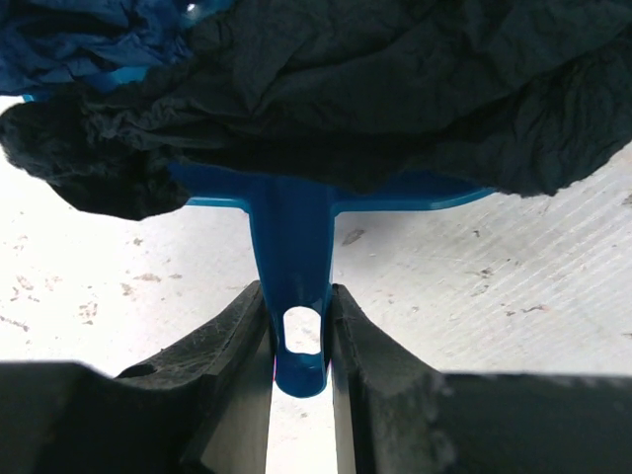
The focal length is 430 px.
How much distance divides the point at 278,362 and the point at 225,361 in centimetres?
5.8

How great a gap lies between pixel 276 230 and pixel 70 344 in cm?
19.5

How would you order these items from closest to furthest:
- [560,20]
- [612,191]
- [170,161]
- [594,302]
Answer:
[560,20] < [170,161] < [612,191] < [594,302]

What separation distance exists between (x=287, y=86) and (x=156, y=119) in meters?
0.03

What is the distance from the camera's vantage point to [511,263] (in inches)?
6.44

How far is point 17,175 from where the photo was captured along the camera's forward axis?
17.1 cm

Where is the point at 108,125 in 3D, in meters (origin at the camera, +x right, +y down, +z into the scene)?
(-0.041, -0.022, 0.084)

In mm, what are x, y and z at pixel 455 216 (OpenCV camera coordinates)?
(51, -7, 155)

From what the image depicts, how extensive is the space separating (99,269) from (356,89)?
0.17 meters

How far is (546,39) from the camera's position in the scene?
0.223 feet

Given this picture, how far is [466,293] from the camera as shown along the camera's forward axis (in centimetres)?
17.6

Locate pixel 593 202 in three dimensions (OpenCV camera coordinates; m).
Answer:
(0.094, -0.012, 0.144)

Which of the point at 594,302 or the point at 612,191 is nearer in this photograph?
the point at 612,191

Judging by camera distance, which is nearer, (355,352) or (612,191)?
(355,352)

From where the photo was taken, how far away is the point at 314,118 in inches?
3.13

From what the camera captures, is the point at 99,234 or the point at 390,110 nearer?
the point at 390,110

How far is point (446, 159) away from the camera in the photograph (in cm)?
8.0

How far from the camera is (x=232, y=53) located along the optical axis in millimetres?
76

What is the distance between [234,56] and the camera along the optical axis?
0.08 meters

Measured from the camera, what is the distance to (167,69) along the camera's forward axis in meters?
0.08

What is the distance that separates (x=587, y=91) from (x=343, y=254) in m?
0.11

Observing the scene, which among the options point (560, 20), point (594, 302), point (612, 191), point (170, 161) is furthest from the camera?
point (594, 302)

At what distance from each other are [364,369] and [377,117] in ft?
0.15
